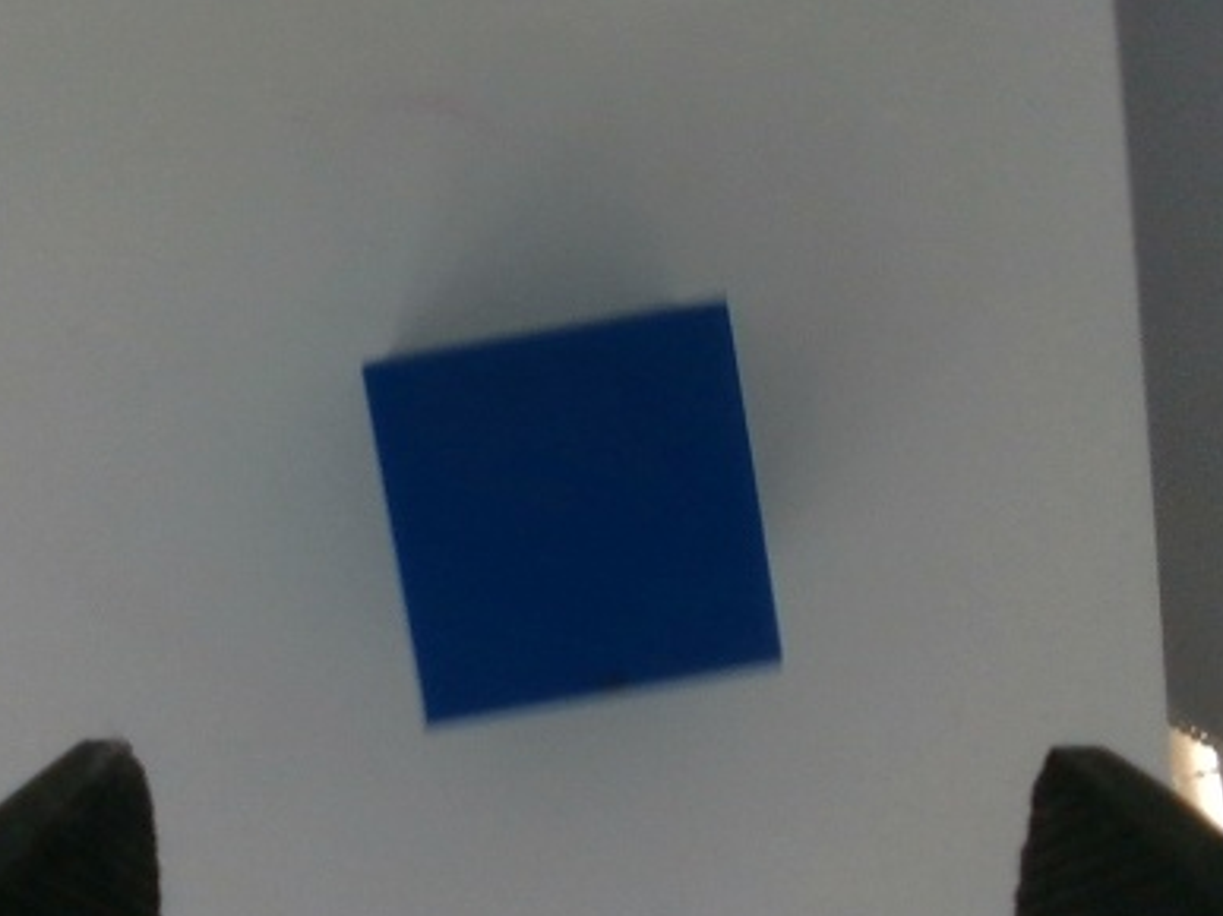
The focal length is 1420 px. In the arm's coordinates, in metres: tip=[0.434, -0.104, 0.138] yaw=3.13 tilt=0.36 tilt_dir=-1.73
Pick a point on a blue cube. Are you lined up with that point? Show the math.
Blue cube: pixel (573, 506)
Where the gripper would land: (529, 711)
Gap right in the image ≈ 0.006 m
Gap up in the image ≈ 0.027 m
Image right, in the arm's axes = (cos(yaw), sin(yaw)) = (cos(3.13), sin(3.13)) = (-1.000, 0.012)
Image up, in the arm's axes = (-sin(yaw), cos(yaw)) = (-0.012, -1.000)
Move = gap right * image right + gap up * image up = 0.006 * (-1.000, 0.012) + 0.027 * (-0.012, -1.000) = (-0.006, -0.027) m
Target = tip + move = (0.434, -0.104) + (-0.006, -0.027) = (0.428, -0.131) m
Distance to move = sqrt((-0.006)^2 + (-0.027)^2) = 0.028 m
Lined up (within 0.02 m)? 0.028 >= 0.02, so no
